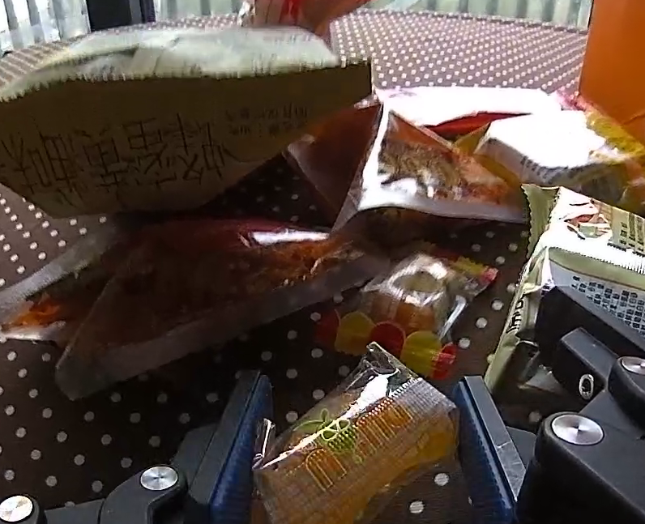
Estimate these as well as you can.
The distance from the camera to point (32, 186) is 151 millimetres.
Point (523, 364) has a depth from the camera of 128 millimetres.
Point (213, 109) has a depth from the camera of 130 millimetres.
Seen from the camera, point (292, 249) lies at a depth of 157 millimetres.
